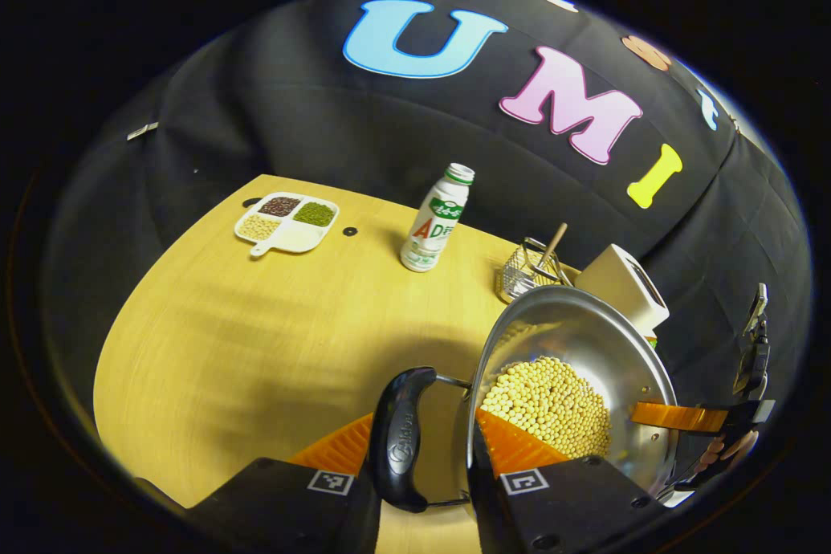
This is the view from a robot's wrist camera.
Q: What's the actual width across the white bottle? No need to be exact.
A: Around 2in across.
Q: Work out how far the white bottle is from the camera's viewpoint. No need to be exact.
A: Depth: 13in.
